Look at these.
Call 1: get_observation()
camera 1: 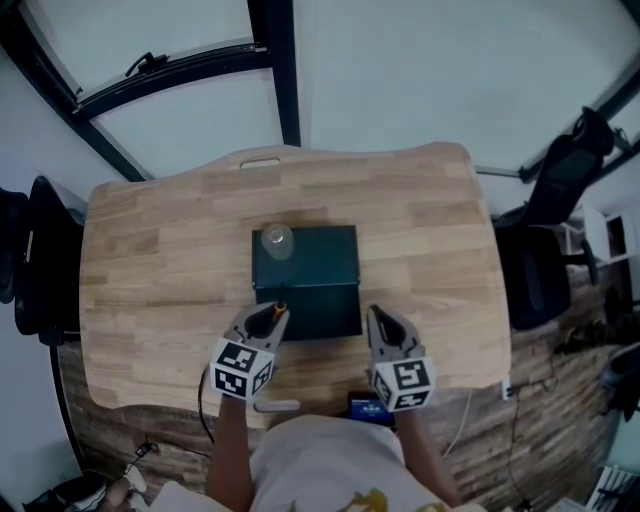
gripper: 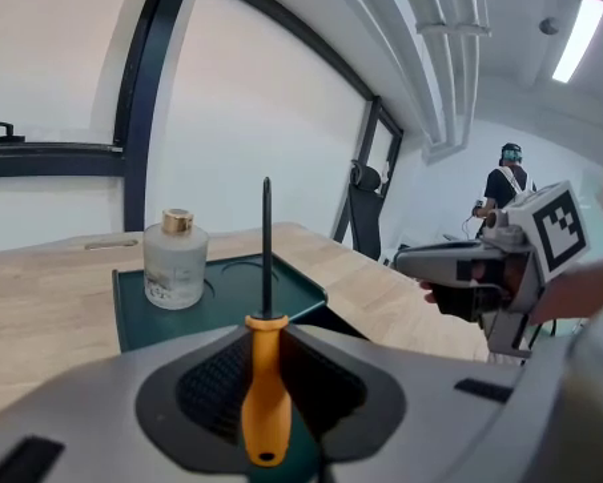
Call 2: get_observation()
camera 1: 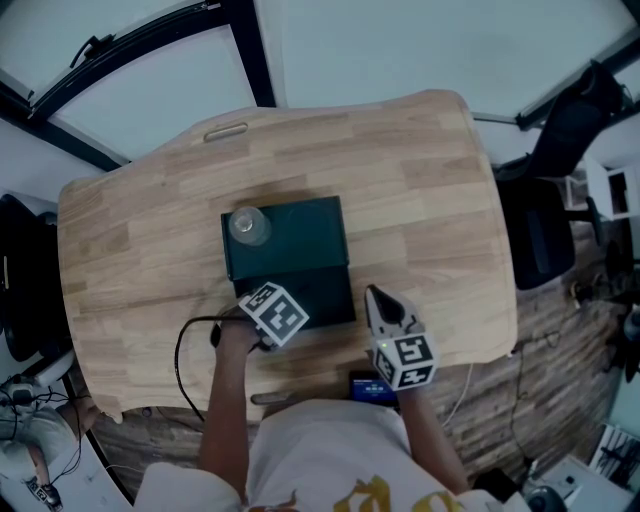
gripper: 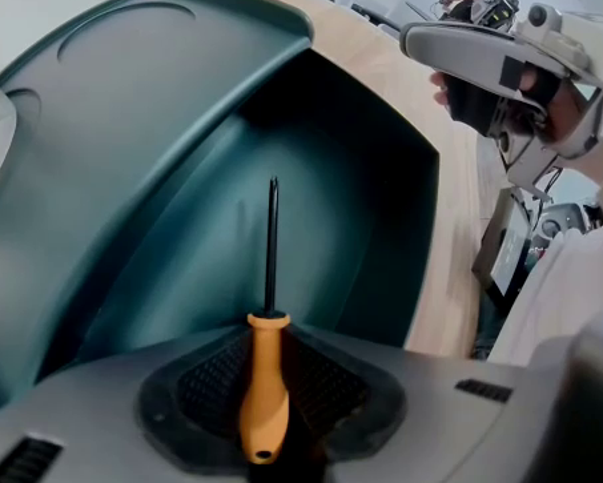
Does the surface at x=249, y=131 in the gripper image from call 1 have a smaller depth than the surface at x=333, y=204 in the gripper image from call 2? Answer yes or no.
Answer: no
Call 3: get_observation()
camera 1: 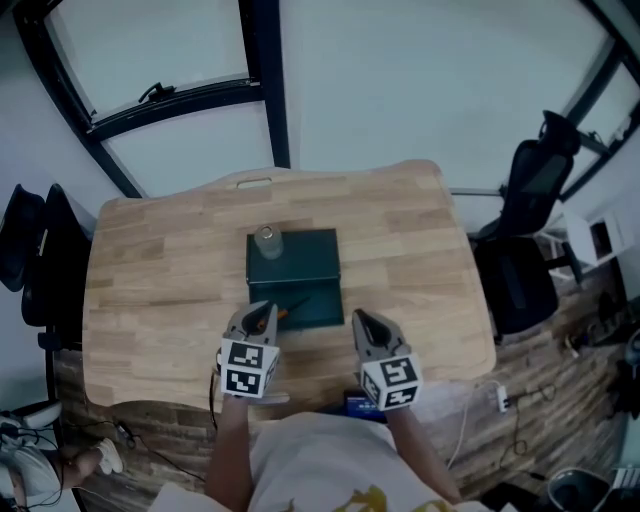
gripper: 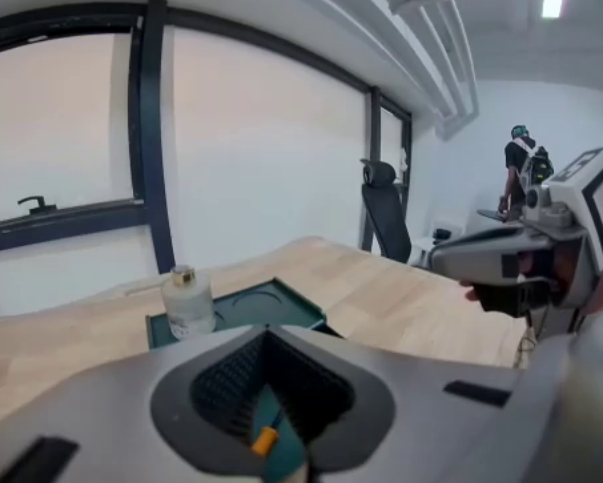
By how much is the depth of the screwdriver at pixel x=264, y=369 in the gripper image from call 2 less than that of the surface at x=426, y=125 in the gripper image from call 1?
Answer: 2.017 m
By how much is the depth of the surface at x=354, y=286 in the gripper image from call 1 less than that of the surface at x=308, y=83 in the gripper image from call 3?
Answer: 0.576 m
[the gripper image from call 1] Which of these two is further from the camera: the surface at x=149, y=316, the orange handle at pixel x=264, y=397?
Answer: the surface at x=149, y=316
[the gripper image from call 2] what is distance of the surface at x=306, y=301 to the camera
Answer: roughly 0.126 m
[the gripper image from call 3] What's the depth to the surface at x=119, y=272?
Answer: roughly 0.603 m
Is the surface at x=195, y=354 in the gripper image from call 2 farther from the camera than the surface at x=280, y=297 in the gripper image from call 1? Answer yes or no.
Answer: no
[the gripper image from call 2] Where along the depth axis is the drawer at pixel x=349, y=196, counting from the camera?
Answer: roughly 0.153 m
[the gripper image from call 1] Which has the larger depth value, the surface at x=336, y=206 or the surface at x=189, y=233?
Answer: the surface at x=336, y=206
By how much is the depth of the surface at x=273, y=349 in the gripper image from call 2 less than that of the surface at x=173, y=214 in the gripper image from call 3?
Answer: 0.639 m
